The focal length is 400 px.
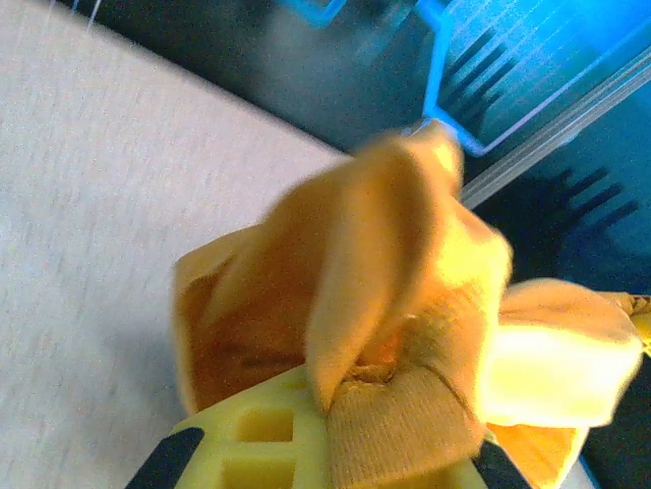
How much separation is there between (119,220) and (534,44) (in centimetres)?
68.2

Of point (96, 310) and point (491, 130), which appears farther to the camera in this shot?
point (491, 130)

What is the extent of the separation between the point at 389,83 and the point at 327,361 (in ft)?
2.097

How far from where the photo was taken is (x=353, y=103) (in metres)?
0.648

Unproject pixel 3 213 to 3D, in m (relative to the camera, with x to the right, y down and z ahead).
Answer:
(-0.212, -0.020, 0.258)

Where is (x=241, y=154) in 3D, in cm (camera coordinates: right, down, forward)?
(-10.4, -11.1, 49.1)

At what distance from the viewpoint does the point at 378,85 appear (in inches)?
24.90

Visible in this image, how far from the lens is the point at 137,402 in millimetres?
247

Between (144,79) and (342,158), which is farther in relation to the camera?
(342,158)

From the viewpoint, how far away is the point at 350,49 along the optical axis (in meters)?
0.570

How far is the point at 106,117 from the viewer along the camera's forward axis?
37.1 cm

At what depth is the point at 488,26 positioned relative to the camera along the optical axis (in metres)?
0.599

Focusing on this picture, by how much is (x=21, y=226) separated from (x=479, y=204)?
86.6 centimetres

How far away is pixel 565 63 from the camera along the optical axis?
0.693 meters

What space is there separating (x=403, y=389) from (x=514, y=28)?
0.714 m

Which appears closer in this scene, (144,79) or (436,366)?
(436,366)

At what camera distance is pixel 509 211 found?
86.5 cm

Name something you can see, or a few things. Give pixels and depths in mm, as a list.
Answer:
- ribbed hem (402,433): 58 mm
